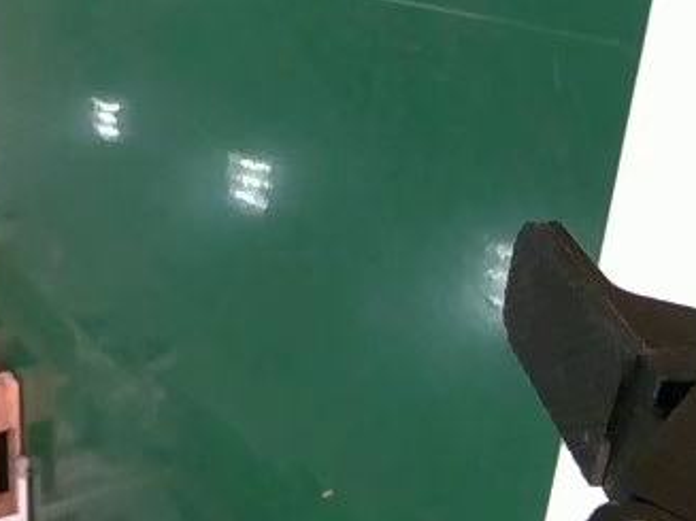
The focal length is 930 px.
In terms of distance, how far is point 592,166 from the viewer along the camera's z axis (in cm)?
38.6

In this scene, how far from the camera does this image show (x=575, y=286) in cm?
14.4

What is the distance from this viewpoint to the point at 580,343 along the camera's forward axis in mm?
141

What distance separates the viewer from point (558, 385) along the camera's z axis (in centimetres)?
15.0

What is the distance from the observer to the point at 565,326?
147 mm

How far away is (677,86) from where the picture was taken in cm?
32.7

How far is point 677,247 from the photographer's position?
34.1 cm
